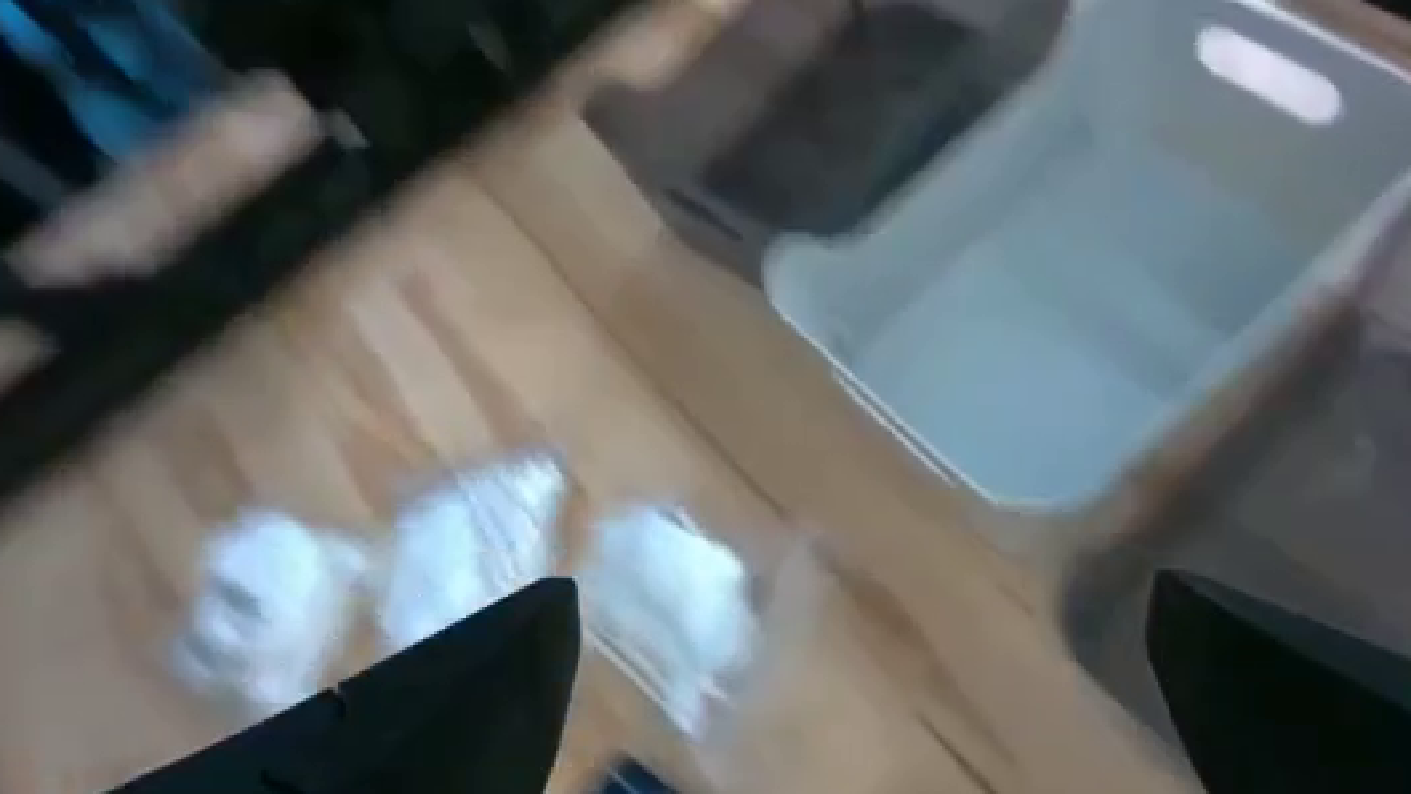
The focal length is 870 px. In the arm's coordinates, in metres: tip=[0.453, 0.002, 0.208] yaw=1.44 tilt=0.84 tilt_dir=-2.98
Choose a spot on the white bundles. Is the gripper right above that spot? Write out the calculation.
White bundles: at (475, 544)
Going straight down, the gripper lands at: (1028, 785)
Gap right in the image ≈ -0.211 m
Gap up in the image ≈ 0.096 m
Image right, in the arm's axes = (cos(yaw), sin(yaw)) = (cos(1.44), sin(1.44)) = (0.130, 0.991)
Image up, in the arm's axes = (-sin(yaw), cos(yaw)) = (-0.991, 0.130)
Move = gap right * image right + gap up * image up = -0.211 * (0.130, 0.991) + 0.096 * (-0.991, 0.130) = (-0.123, -0.197) m
Goal = tip + move = (0.453, 0.002) + (-0.123, -0.197) = (0.330, -0.195) m
Distance to move = sqrt((-0.123)^2 + (-0.197)^2) = 0.232 m
Lined up (within 0.02 m)? 0.232 >= 0.02, so no
